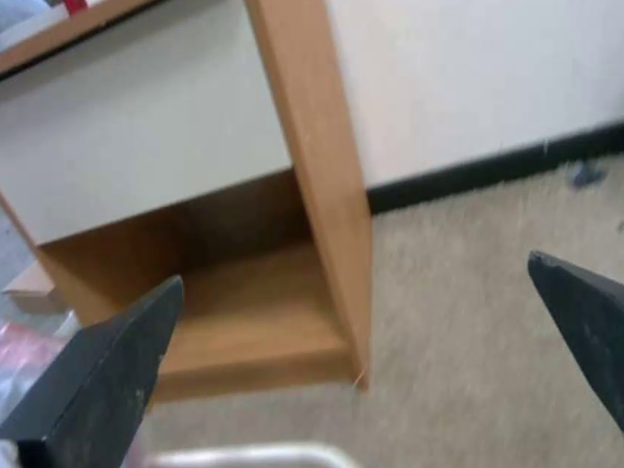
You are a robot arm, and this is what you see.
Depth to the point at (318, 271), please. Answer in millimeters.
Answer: 607 millimeters
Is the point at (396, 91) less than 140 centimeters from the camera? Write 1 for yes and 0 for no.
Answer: 1
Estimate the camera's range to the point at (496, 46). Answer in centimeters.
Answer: 59.5 centimeters
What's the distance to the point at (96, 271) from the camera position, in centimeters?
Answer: 56.3 centimeters
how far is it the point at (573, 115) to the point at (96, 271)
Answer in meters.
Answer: 0.828 meters
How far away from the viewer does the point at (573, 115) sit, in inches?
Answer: 24.7 inches
